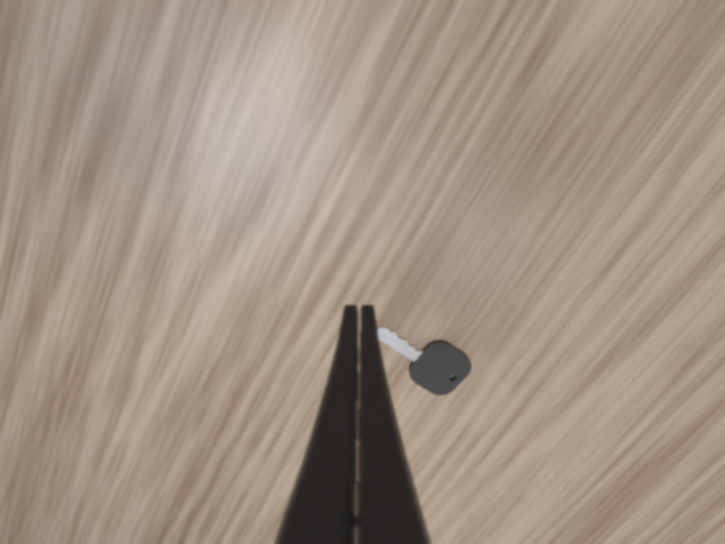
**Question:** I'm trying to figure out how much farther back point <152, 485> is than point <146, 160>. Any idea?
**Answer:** 6.1 cm.

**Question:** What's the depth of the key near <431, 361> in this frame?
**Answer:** 18.4 cm.

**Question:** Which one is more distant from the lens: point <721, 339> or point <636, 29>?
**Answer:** Point <721, 339>.

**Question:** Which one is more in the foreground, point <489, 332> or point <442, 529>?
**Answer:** Point <489, 332>.

